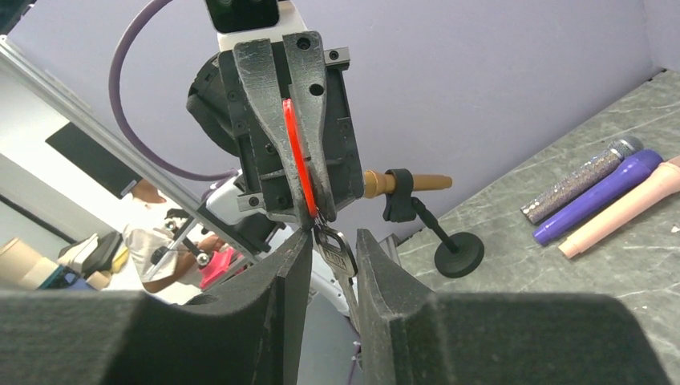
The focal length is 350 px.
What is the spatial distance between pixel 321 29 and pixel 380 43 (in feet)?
0.401

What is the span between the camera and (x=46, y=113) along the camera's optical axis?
2976 millimetres

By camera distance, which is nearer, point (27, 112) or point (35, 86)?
point (35, 86)

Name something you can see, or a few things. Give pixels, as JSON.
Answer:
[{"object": "small metal key", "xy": [337, 253]}]

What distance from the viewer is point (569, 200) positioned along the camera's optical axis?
643 millimetres

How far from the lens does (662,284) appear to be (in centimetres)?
47.6

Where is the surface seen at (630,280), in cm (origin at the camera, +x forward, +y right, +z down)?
(50.4, 41.7, 13.1)

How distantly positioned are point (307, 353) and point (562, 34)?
2.994ft

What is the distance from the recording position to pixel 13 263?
2.233m

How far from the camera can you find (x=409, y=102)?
2.509ft

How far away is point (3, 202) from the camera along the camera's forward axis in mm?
2649

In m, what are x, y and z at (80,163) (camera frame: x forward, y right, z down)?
(0.841, -0.649, -0.068)

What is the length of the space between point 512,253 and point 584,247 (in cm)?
12.6

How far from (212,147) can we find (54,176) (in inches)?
112.31

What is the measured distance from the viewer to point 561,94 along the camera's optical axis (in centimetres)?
78.1

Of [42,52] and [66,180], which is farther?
[66,180]

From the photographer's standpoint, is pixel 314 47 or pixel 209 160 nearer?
pixel 314 47

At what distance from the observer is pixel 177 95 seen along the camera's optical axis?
720 mm
